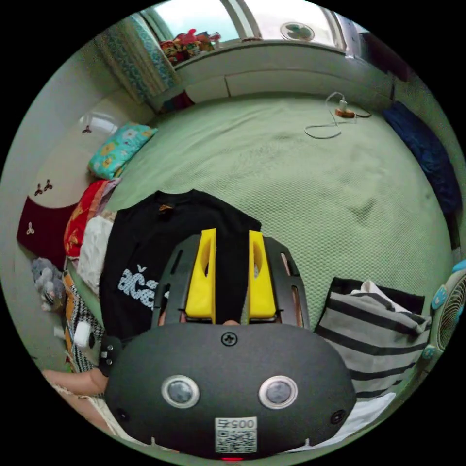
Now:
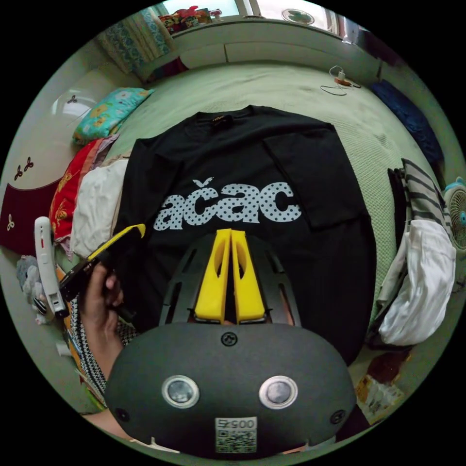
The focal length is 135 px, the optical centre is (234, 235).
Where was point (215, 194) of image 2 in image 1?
[144, 282]
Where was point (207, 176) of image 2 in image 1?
[144, 264]
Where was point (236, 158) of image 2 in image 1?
[160, 255]
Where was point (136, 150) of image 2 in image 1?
[116, 218]
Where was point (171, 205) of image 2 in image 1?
[127, 277]
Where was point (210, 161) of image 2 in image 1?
[148, 252]
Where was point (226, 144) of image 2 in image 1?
[158, 239]
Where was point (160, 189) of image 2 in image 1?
[123, 262]
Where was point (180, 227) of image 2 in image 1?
[128, 294]
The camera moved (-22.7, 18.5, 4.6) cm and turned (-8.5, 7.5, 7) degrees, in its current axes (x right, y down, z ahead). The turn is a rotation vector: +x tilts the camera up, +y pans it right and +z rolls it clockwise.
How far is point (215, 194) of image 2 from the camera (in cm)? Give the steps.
Same point in image 1: (144, 282)
Lens distortion: too large to triangulate
Depth by eye ≈ 23.7 cm
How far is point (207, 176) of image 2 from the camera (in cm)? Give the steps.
Same point in image 1: (144, 264)
Lens distortion: too large to triangulate
Depth by eye ≈ 25.1 cm
